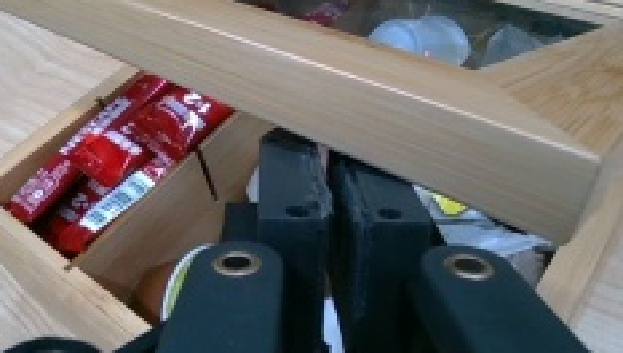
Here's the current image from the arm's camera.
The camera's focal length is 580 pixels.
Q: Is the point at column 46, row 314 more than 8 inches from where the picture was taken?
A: yes
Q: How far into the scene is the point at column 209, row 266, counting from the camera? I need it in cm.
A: Approximately 7.1 centimeters.
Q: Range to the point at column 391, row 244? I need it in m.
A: Close to 0.077 meters.
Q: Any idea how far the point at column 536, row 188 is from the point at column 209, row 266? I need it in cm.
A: About 4.2 centimeters.
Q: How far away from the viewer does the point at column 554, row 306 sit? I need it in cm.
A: It's about 17.9 centimeters away.
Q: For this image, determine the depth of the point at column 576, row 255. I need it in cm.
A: About 18.7 centimeters from the camera.
